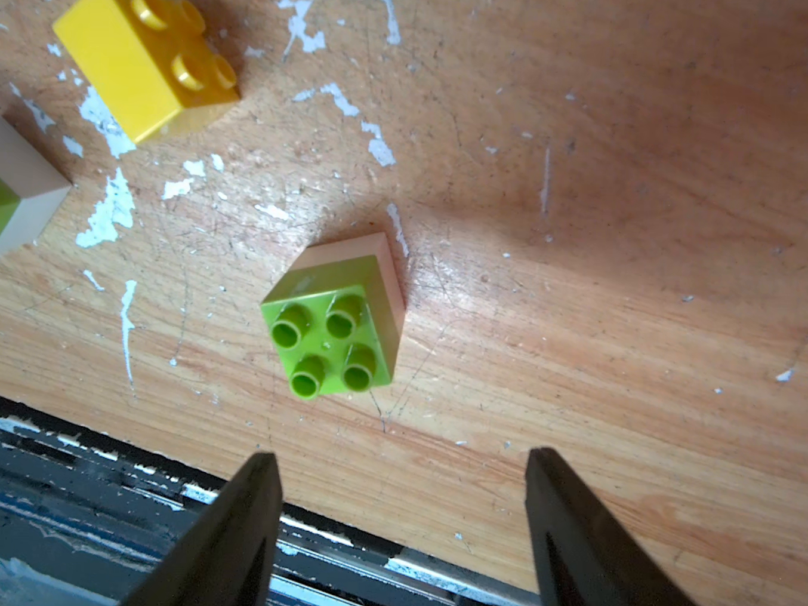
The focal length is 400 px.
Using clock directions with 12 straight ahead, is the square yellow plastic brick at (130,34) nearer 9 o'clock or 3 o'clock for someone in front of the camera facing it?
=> 3 o'clock
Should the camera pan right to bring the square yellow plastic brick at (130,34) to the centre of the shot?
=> no
